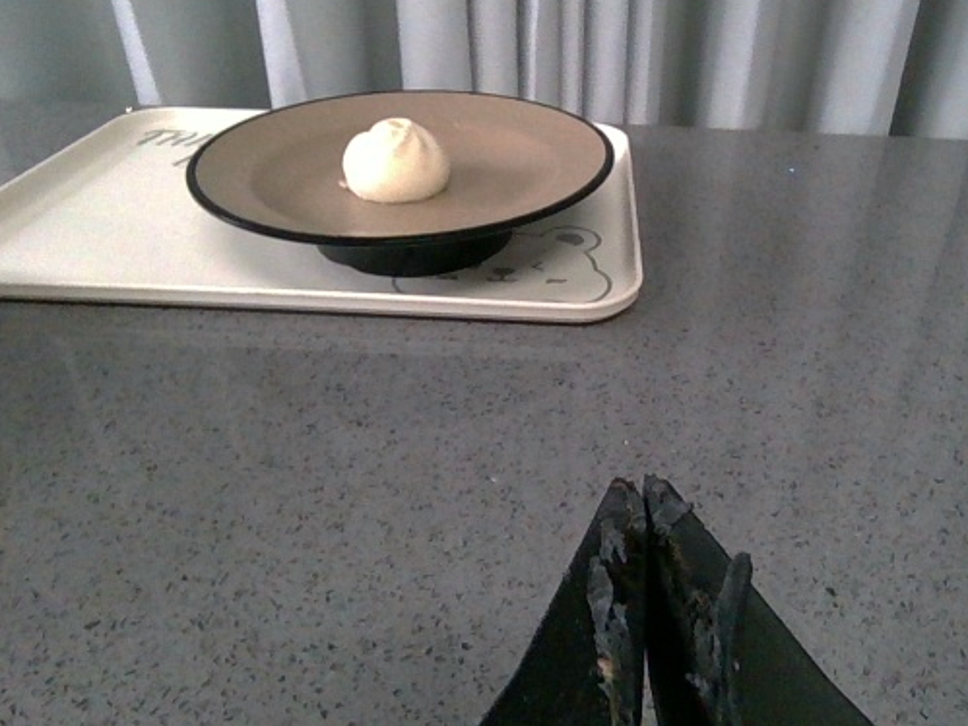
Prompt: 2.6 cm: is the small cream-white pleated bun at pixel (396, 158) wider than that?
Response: yes

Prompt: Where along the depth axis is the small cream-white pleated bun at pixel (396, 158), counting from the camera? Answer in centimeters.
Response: about 41.8 cm

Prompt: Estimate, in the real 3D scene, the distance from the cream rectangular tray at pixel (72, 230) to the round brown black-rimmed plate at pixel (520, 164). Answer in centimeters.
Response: about 27.0 cm

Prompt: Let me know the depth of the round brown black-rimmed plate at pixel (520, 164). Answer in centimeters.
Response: about 47.5 cm

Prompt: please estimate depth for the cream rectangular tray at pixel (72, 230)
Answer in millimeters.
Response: about 456 mm

